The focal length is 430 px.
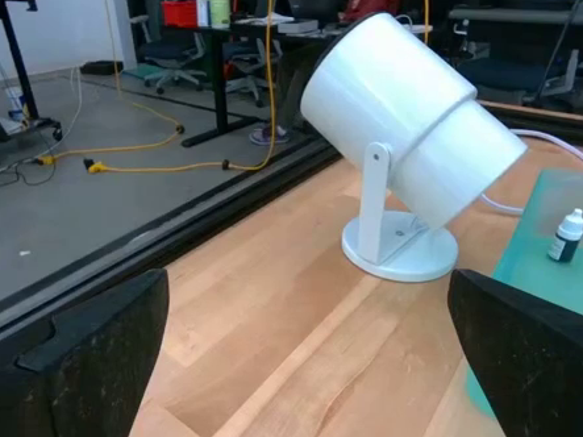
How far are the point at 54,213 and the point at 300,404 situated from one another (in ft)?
6.063

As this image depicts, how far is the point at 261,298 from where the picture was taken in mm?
356

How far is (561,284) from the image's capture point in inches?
14.61

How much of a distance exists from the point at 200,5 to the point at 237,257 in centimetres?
210.7

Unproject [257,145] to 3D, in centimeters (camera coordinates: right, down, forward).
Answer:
(-20.3, -43.0, 250.4)

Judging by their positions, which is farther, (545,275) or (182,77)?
(182,77)

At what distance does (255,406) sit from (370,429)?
0.072 m

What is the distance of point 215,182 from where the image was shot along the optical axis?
2105 mm

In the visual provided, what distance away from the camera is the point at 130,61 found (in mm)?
3702

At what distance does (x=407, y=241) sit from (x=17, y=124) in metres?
2.603

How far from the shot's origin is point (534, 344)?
78 millimetres

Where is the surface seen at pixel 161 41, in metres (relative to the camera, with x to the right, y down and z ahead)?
(-1.005, -1.364, 3.223)

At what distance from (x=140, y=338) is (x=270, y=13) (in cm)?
214.6

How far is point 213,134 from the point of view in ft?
8.402

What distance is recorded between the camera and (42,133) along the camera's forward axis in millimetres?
2606

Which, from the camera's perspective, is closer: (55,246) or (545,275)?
(545,275)

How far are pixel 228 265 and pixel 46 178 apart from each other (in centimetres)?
207.7

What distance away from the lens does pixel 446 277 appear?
385mm

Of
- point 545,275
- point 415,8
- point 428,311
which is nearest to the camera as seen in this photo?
point 428,311

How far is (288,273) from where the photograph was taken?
15.13 inches

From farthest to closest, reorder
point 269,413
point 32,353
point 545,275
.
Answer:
point 545,275
point 269,413
point 32,353

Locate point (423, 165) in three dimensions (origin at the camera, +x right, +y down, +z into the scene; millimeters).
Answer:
(94, -38, 309)

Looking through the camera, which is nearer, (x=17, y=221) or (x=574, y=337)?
(x=574, y=337)
